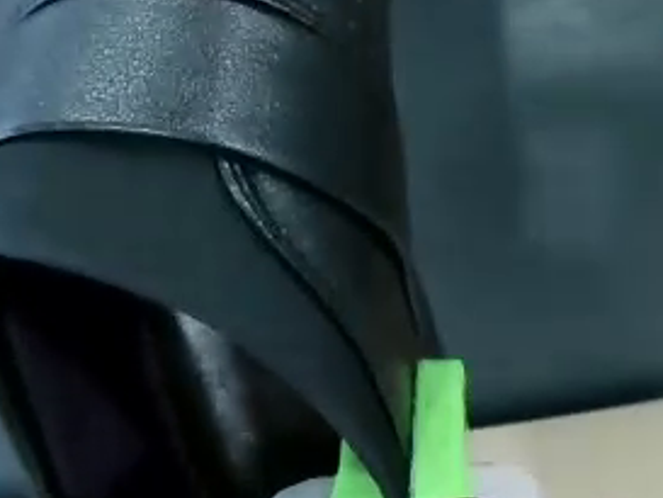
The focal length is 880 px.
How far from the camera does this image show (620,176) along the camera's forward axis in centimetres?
27.7

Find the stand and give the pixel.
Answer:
(591, 64)

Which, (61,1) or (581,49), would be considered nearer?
(61,1)

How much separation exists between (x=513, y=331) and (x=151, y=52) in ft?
0.698

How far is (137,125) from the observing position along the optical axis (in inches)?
4.13

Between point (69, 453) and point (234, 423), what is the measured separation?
0.031 meters

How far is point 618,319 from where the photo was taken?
0.286 m

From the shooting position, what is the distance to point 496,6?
28.0cm

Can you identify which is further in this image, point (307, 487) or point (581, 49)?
point (581, 49)

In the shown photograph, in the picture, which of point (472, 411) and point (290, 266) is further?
point (472, 411)

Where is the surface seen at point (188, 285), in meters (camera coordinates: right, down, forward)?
(-0.017, 0.004, 0.103)

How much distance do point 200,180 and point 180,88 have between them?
1.2cm

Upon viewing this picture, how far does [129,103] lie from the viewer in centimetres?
10.6

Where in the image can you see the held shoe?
(205, 15)

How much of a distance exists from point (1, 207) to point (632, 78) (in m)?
0.223

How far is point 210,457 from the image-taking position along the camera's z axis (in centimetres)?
15.5

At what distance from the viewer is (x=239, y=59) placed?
0.365ft

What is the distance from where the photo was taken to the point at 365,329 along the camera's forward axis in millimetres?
116

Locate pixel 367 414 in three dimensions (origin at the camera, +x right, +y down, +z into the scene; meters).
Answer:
(0.005, 0.022, 0.114)
